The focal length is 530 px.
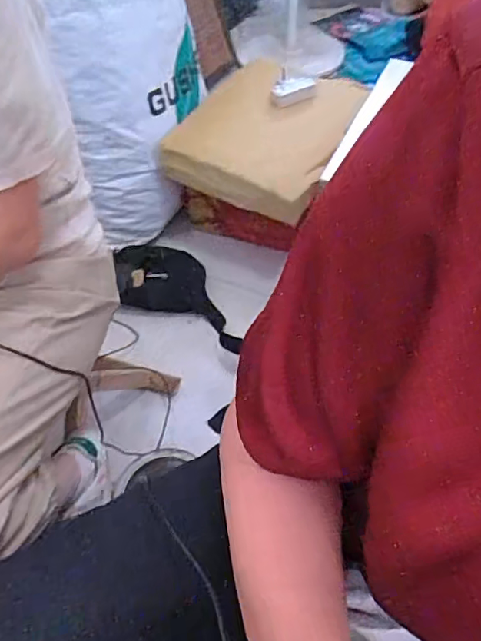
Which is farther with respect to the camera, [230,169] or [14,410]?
[230,169]

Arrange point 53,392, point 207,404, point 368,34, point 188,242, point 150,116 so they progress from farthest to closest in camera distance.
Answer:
point 368,34 → point 188,242 → point 150,116 → point 207,404 → point 53,392

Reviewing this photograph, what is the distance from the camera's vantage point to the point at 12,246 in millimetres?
543

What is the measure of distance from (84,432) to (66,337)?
313 mm

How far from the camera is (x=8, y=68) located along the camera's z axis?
1.398 ft

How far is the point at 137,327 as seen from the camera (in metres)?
1.067

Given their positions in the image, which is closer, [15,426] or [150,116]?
[15,426]

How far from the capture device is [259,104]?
1135 millimetres

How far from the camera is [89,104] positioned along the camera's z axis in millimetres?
1008

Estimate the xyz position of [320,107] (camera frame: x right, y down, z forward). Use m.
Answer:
(0.174, -0.460, 1.146)

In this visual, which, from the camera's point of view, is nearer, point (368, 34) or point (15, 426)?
point (15, 426)

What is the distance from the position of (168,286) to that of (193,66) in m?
0.478

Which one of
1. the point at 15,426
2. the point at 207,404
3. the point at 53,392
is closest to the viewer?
the point at 15,426

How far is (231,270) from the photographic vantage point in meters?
1.181

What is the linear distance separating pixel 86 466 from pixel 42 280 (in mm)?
302

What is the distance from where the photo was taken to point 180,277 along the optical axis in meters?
1.136

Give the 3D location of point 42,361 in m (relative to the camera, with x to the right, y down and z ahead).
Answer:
(-0.212, 0.044, 0.577)

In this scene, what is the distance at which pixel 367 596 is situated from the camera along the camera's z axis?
34.9 cm

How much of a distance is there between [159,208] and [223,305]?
26.5 centimetres

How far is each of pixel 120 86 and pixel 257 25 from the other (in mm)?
1188

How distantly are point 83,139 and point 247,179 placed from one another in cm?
32.7

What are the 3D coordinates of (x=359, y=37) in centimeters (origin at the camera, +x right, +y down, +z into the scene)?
(41.7, -98.8, 184.4)

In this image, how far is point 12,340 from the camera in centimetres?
55.4
